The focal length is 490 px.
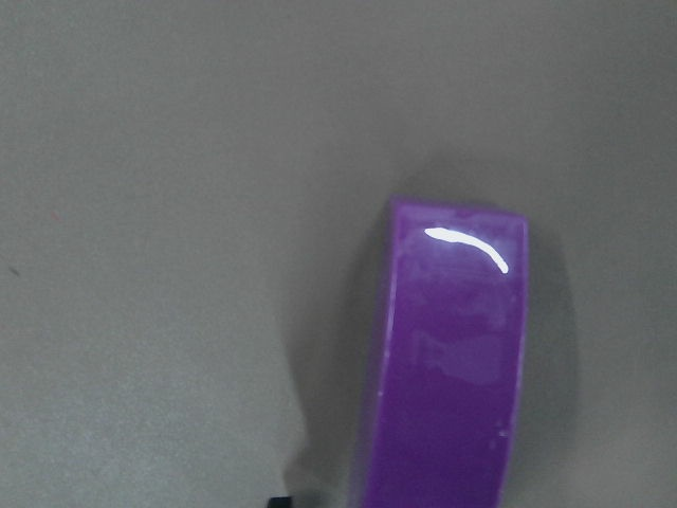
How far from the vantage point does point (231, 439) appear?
0.541ft

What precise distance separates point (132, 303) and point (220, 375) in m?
0.036

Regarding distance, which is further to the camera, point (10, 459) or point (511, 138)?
point (10, 459)

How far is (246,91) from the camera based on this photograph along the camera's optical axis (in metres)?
0.141

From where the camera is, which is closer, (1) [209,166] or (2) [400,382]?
(2) [400,382]

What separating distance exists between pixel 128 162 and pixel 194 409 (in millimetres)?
81

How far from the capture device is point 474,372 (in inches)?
4.52

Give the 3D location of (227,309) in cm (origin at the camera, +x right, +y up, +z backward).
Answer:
(-3.5, -1.7, -15.5)

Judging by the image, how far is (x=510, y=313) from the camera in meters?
0.116

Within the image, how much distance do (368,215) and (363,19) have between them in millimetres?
55

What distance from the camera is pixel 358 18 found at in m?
0.137

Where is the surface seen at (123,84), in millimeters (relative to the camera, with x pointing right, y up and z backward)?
(-62, 50, -142)

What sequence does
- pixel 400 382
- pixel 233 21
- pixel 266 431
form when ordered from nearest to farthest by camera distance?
pixel 400 382 < pixel 233 21 < pixel 266 431

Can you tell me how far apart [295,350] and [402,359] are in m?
0.053

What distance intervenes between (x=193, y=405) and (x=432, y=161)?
0.109m

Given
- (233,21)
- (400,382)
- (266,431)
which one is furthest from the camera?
(266,431)

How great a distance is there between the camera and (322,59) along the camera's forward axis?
139mm

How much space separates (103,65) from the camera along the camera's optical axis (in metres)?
0.141

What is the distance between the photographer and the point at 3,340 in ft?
0.522

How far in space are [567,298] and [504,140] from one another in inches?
2.11

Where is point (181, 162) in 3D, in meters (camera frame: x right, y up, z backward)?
(-0.047, 0.028, -0.146)

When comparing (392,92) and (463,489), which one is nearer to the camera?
(463,489)

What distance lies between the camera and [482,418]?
0.116 m
